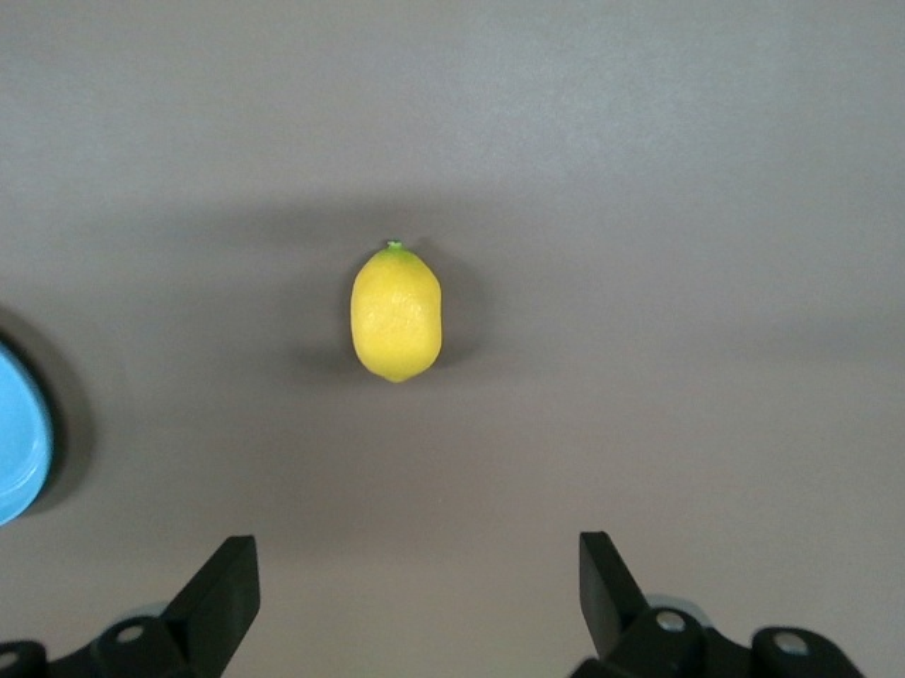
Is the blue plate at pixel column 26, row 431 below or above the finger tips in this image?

above

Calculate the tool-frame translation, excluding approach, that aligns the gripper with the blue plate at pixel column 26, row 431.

left 32.2 cm / down 4.1 cm

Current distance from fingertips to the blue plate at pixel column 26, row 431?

approximately 41.5 cm

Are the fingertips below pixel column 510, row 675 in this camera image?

no

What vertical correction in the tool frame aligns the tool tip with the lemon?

up 4.7 cm

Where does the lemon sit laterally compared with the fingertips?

left 2.3 cm

